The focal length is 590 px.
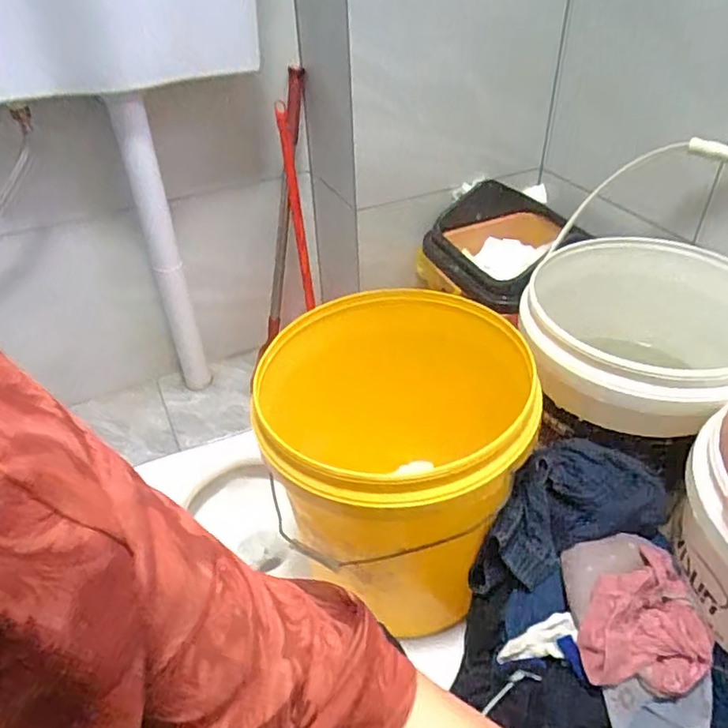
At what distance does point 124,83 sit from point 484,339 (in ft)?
1.81

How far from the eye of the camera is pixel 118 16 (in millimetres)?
695

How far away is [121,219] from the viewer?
92.9 cm

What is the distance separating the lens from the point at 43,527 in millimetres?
168

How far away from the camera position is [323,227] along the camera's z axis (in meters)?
1.07

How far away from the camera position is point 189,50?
73.5 cm

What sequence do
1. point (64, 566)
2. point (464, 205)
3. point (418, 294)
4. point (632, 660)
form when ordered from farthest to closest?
1. point (464, 205)
2. point (418, 294)
3. point (632, 660)
4. point (64, 566)

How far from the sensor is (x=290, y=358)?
2.957ft

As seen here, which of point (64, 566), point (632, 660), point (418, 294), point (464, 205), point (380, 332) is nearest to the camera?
point (64, 566)

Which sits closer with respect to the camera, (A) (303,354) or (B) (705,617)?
(B) (705,617)

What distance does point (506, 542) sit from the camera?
25.85 inches

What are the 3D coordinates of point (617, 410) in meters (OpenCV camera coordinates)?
(0.285, 0.053, 0.670)

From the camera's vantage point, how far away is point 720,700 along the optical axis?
1.961ft

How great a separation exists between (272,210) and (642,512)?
2.372 feet

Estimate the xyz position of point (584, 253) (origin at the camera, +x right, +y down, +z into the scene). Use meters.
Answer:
(0.299, -0.149, 0.805)

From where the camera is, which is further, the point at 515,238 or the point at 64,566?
the point at 515,238

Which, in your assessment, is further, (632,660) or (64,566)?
(632,660)

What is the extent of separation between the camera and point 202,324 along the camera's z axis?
1.18 m

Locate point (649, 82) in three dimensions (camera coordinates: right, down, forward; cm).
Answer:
(31.8, -31.4, 66.3)

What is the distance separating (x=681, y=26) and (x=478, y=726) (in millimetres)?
556

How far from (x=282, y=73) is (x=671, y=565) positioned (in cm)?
84.5

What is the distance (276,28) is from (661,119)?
1.903ft

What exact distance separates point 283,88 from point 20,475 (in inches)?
33.80
